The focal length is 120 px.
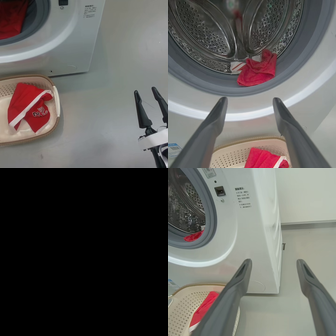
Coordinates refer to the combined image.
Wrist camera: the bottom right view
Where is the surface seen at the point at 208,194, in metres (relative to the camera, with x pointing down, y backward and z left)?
(-0.128, -0.270, 0.096)

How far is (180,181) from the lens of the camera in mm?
562

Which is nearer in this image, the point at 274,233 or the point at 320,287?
the point at 320,287

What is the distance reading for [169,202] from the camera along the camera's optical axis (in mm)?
505

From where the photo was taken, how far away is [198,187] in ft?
0.855

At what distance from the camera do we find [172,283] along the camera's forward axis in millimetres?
568

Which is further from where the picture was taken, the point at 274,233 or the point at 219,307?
the point at 274,233

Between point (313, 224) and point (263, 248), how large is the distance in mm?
735

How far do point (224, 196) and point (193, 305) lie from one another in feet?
1.528

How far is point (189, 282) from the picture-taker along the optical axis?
526 millimetres

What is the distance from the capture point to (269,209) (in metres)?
0.327

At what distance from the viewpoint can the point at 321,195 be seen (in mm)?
638

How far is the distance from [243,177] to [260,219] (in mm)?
86

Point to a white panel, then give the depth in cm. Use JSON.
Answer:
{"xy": [318, 196], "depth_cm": 64.8}

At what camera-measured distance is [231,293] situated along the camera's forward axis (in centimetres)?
6.9

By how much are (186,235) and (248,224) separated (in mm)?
270

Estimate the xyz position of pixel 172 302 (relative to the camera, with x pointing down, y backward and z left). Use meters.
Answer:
(0.186, -0.457, 0.290)

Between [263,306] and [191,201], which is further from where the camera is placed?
[191,201]
